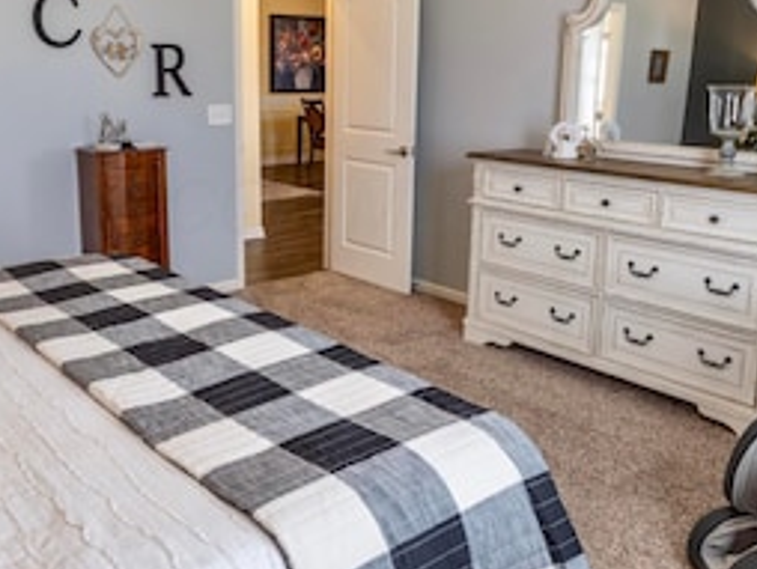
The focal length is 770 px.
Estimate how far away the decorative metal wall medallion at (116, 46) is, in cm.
409.4
